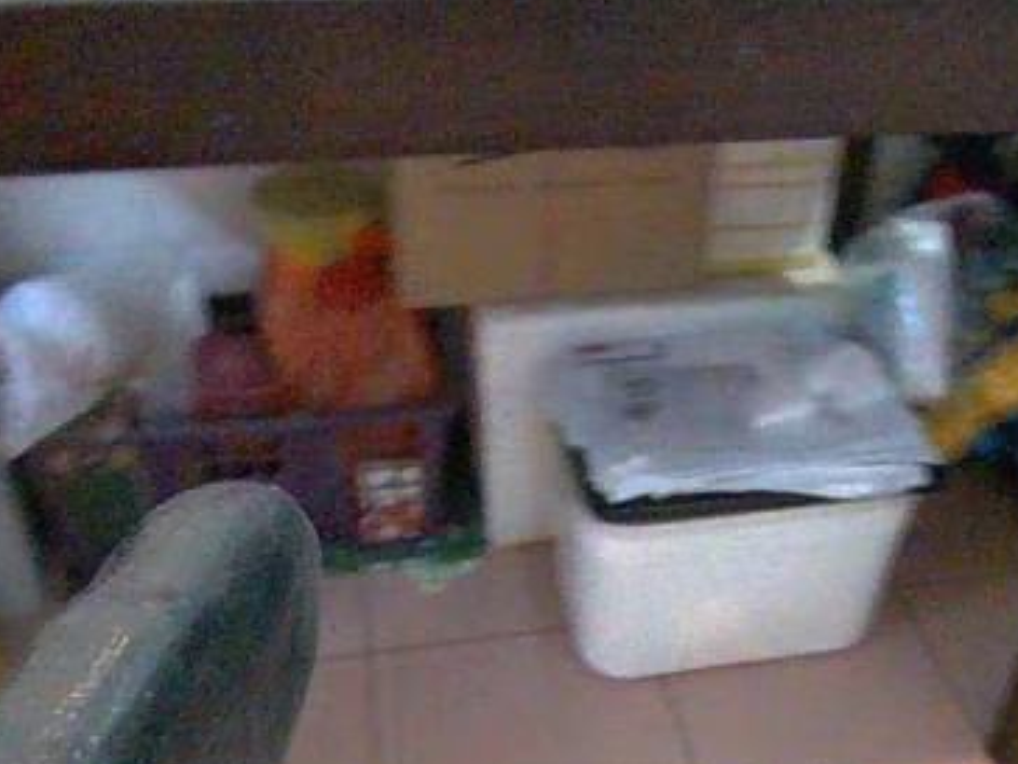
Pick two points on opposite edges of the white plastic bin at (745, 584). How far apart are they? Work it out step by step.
Actual size: about 30.5 cm
Edge pixels: (562, 573), (880, 593)
Size in the image = sqrt((880 - 562)^2 + (593 - 573)^2) = 319 px
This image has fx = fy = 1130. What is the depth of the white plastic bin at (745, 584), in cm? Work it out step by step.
Depth = focal length * actual size / size in the image = 1130 * 30.5 / 319 = 108.0 cm
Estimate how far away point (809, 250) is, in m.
1.167
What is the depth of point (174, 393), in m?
1.089
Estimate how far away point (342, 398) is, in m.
1.099
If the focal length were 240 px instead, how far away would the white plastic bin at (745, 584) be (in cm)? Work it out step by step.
Depth = focal length * actual size / size in the image = 240 * 30.5 / 319 = 22.9 cm
